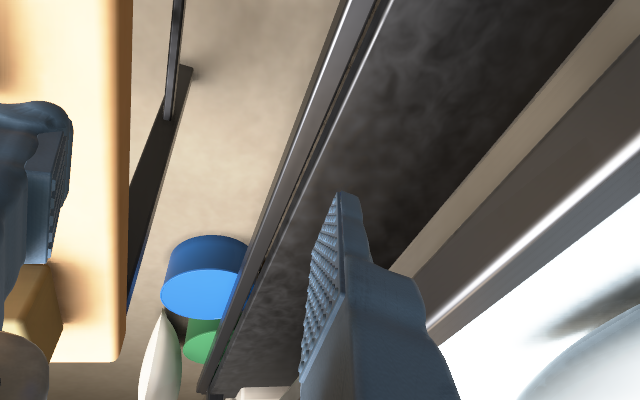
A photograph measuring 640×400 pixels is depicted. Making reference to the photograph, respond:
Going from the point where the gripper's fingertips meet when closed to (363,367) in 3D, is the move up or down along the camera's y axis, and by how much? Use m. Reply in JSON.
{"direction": "down", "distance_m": 0.019}

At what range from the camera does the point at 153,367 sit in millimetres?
1688

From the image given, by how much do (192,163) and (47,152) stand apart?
1.250 meters

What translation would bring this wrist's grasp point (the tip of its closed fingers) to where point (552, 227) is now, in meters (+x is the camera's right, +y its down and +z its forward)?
(0.142, 0.008, 0.064)

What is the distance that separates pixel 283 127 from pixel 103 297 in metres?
0.943

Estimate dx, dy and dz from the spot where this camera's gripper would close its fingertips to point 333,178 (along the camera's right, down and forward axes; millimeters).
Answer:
(35, -67, 766)

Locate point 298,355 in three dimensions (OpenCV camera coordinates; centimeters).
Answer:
(-10.8, 78.1, 169.9)

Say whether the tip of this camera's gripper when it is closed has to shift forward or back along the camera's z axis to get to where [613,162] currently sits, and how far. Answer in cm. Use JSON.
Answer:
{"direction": "forward", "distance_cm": 3.5}

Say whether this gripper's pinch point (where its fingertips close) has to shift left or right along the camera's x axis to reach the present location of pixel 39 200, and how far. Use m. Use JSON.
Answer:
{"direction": "left", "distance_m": 0.070}

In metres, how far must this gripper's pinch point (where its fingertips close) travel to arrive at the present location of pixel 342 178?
0.776

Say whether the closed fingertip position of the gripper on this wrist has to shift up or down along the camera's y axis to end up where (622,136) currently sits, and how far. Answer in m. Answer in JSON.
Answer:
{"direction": "up", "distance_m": 0.042}

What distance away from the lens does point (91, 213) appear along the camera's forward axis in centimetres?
27.0

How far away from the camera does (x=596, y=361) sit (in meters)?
0.275

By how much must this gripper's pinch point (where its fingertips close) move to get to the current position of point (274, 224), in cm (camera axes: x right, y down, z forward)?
(-14.6, 6.9, 93.2)

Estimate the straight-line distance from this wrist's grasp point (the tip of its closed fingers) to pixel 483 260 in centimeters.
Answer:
15.7

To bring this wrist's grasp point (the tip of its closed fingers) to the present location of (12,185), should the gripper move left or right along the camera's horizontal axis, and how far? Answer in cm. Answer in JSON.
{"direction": "left", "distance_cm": 6.7}

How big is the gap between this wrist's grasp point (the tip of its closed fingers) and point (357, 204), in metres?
0.021

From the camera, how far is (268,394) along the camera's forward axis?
75.55 inches

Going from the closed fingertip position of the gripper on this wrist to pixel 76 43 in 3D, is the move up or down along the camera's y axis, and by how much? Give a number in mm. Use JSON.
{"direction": "up", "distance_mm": 95}

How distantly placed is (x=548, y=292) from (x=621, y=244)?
0.070 metres
